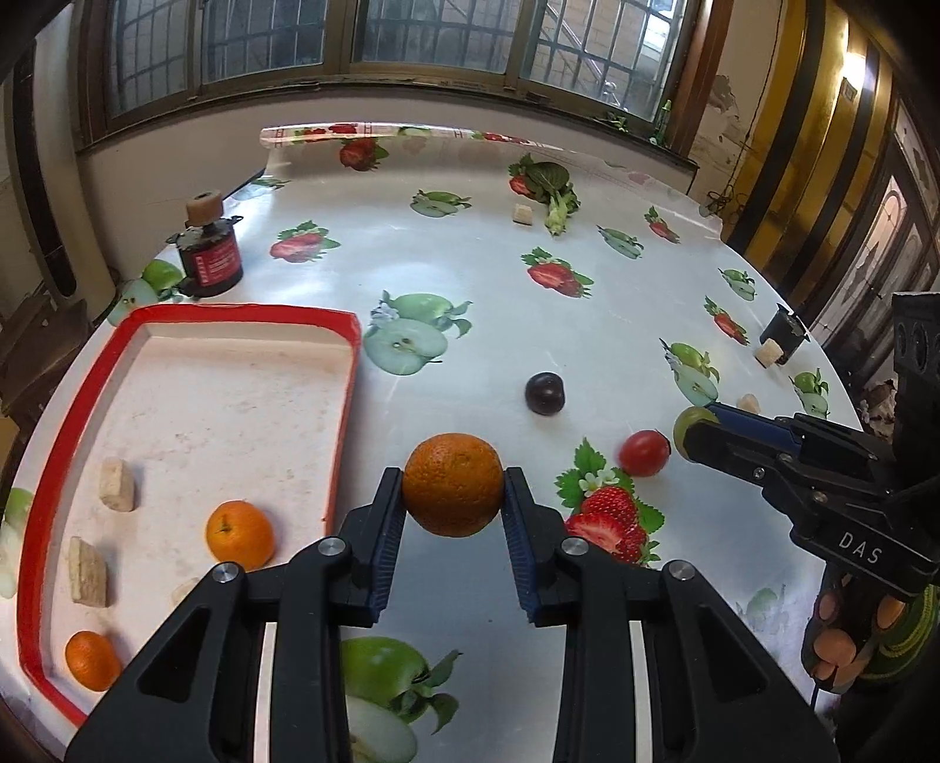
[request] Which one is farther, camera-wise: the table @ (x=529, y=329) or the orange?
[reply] the table
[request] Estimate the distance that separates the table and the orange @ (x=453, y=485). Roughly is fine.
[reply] 8 inches
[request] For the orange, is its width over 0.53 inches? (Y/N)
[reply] Y
